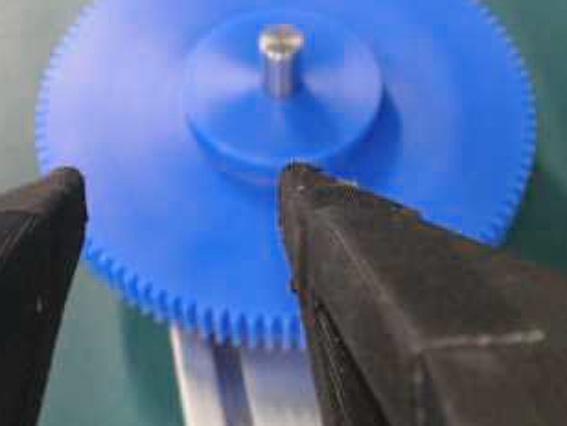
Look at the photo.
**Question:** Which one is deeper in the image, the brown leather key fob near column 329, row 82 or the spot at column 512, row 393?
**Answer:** not found

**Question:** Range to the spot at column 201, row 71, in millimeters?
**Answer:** roughly 354 millimeters

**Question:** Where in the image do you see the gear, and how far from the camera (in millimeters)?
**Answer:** column 144, row 161, 349 millimeters

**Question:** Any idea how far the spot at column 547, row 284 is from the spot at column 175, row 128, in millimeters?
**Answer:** roughly 258 millimeters

